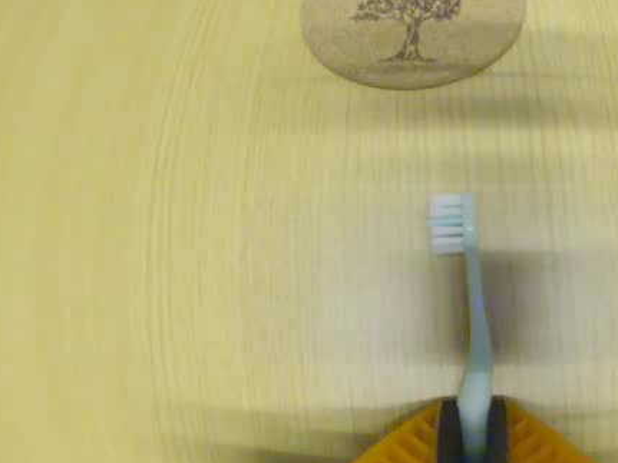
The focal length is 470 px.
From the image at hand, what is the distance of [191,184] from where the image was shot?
0.193 metres

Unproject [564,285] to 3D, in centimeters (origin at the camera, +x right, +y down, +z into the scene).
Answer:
(8.9, 2.3, 14.2)

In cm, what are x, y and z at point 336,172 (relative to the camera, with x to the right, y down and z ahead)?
(1.0, -2.5, 17.4)

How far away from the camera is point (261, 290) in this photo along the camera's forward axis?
0.574 feet

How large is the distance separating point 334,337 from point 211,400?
0.206ft

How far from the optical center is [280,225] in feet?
0.581

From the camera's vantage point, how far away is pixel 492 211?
154 mm

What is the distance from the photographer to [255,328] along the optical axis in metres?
0.173

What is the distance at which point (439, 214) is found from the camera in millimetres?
158

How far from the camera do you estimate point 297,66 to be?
0.187 metres

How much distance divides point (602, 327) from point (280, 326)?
0.392 ft

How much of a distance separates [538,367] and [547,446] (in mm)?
59

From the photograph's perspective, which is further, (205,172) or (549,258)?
(205,172)

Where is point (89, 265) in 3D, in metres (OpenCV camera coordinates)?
(-0.109, 0.018, 0.205)

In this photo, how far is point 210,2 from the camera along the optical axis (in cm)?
21.2

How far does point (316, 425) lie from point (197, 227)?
99 mm

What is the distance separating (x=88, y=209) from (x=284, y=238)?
0.110m

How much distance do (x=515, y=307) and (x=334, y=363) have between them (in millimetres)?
70

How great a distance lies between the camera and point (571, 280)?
14.2 cm

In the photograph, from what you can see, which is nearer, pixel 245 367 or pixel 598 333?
pixel 598 333

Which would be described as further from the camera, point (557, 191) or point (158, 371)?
point (158, 371)
